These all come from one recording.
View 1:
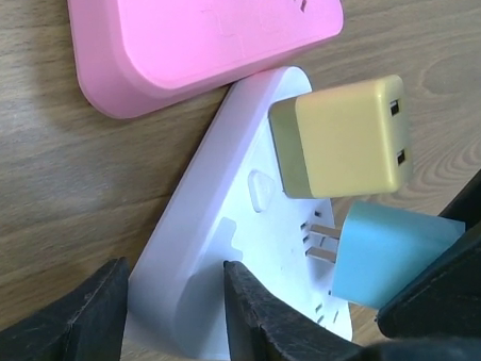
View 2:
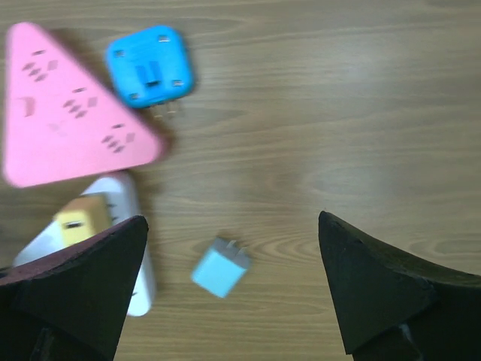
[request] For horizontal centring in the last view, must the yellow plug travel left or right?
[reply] right
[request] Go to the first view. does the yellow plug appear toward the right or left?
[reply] right
